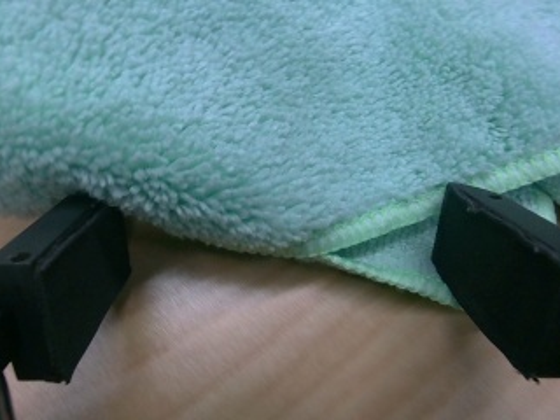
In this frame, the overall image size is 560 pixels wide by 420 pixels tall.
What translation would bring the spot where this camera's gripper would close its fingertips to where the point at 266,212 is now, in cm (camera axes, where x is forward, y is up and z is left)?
(-2.4, 0.1, 0.6)

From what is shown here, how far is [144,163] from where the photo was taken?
7.8cm

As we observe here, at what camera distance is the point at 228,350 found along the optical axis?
92 millimetres

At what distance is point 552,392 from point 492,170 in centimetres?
5.5

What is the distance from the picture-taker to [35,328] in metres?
0.060

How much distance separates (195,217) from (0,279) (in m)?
0.038

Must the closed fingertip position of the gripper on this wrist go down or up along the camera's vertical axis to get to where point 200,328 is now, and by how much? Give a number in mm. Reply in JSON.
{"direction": "down", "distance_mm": 28}

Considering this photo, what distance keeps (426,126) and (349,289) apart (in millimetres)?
48

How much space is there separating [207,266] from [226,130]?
0.121 ft

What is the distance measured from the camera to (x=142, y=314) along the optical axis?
94 millimetres

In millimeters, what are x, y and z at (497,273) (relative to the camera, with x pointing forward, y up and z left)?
(76, -12, -42)

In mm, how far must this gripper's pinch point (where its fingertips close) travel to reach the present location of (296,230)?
23

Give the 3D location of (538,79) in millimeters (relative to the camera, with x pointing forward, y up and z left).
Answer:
(109, 36, -71)

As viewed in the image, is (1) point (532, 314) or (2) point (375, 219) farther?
(2) point (375, 219)

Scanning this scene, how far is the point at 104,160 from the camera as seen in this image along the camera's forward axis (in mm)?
76

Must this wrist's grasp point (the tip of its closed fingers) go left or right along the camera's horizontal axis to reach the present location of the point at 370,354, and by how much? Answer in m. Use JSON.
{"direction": "right", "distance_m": 0.019}

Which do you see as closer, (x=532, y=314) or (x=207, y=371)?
(x=532, y=314)

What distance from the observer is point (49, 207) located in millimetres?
82

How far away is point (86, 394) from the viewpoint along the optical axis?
8.6cm

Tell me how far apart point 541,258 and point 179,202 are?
6.9cm

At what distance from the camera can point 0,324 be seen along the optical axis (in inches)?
2.30

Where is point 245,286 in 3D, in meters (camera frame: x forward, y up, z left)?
(0.099, -0.020, 0.009)

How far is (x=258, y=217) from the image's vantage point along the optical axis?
8.7cm

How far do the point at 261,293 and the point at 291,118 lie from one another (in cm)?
4.5

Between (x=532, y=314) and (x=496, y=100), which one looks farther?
(x=496, y=100)
